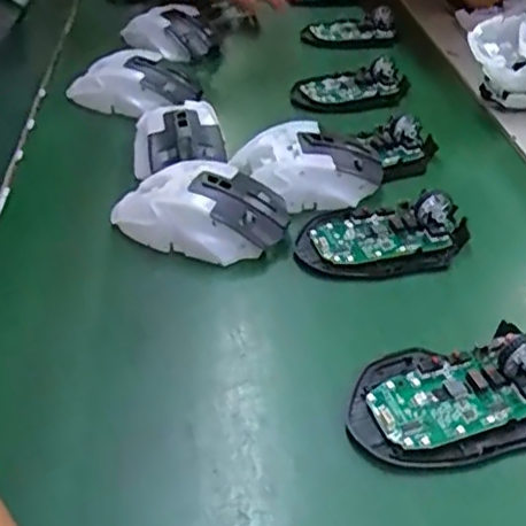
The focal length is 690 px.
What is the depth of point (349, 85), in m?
0.592
